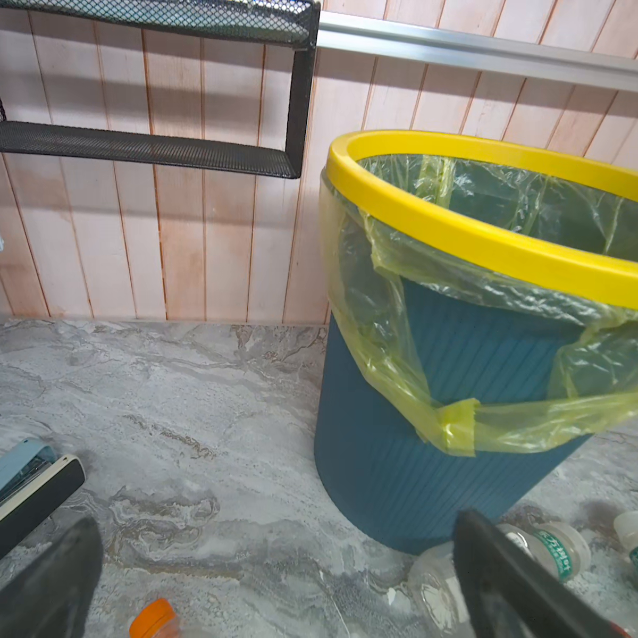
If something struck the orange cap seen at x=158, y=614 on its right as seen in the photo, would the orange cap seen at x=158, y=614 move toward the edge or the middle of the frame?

the edge

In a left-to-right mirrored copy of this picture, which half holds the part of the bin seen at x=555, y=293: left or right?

left

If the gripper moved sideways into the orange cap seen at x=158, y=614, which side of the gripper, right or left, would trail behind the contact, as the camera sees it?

right

